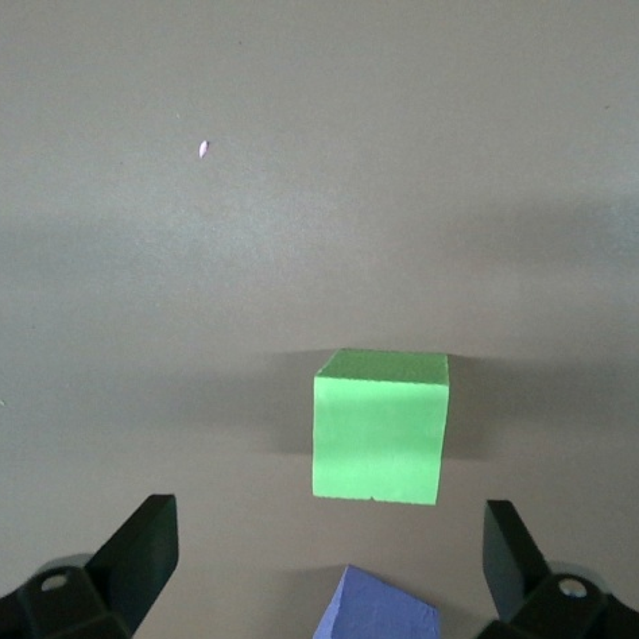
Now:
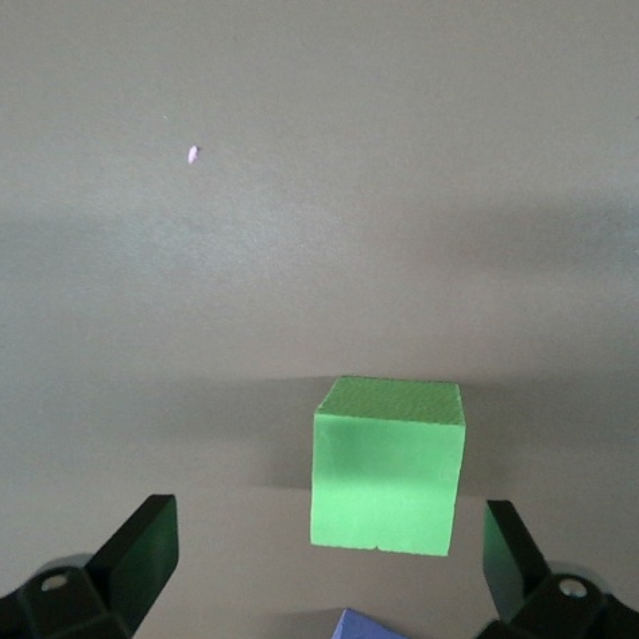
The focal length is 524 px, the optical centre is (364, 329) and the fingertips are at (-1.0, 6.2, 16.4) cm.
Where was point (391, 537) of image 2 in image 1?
[384, 488]
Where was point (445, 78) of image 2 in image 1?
[430, 75]
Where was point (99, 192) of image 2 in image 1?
[118, 184]
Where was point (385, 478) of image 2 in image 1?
[378, 435]
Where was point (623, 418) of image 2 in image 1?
[603, 392]
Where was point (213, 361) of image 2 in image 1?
[223, 338]
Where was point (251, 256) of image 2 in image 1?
[257, 240]
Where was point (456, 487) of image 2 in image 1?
[442, 442]
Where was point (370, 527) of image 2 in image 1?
[365, 479]
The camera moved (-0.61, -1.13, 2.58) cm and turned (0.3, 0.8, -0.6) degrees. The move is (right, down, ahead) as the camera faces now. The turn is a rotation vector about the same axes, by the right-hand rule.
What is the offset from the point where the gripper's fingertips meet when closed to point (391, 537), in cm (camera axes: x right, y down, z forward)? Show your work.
Same point in image 1: (384, 488)
Lens distortion: small
Without the rotation = (384, 488) rotated by (-0.3, -0.8, 0.6) degrees = (375, 491)
Shift in y = 491 - 537 = -46 px
Pixels from centre = 491 - 329 = 162 px
Depth = (focal length · move down - pixels from centre · move ahead) / shift = (524 · (-1.13) - 162 · 2.58) / (-46) = (-592.12 - 417.96) / (-46) = -1010.08 / (-46) = 22.0 cm
Right of the camera = (x - centre x) · depth / focal length = (391 - 364) · 22.0 / 524 = 1.1 cm
Down from the camera = (y - centre y) · depth / focal length = (537 - 329) · 22.0 / 524 = 8.7 cm
Offset = (right, down, depth) - fingertips = (1.1, 8.7, 22.0) - (-1.0, 6.2, 16.4) = (2.1, 2.5, 5.6) cm
Is that point where the fingertips would close? no
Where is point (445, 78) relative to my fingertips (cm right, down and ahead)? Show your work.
Same point in image 1: (430, 75)
Lens distortion: small
Without the rotation = (430, 75) rotated by (-0.3, -0.8, 0.6) degrees = (425, 79)
Shift in x = 425 - 445 = -20 px
Pixels from centre = 425 - 364 = 61 px
Depth = (focal length · move right - pixels from centre · move ahead) / shift = (524 · (-0.61) - 61 · 2.58) / (-20) = (-319.64 - 157.38) / (-20) = -477.02 / (-20) = 23.9 cm
Right of the camera = (x - centre x) · depth / focal length = (445 - 364) · 23.9 / 524 = 3.7 cm
Down from the camera = (y - centre y) · depth / focal length = (78 - 329) · 23.9 / 524 = -11.4 cm
Offset = (right, down, depth) - fingertips = (3.7, -11.4, 23.9) - (-1.0, 6.2, 16.4) = (4.7, -17.6, 7.5) cm
Is that point where the fingertips would close? no
